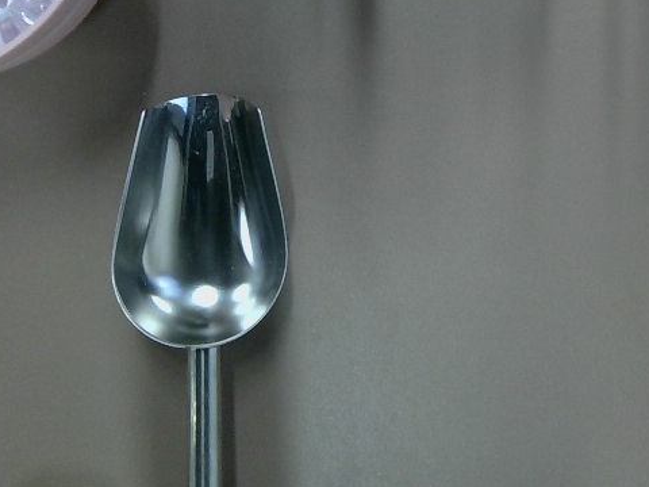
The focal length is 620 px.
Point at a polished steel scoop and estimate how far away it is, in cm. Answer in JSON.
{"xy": [200, 237], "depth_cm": 36.3}
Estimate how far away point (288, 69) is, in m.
0.393
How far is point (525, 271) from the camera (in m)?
0.398
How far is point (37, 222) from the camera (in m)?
0.388
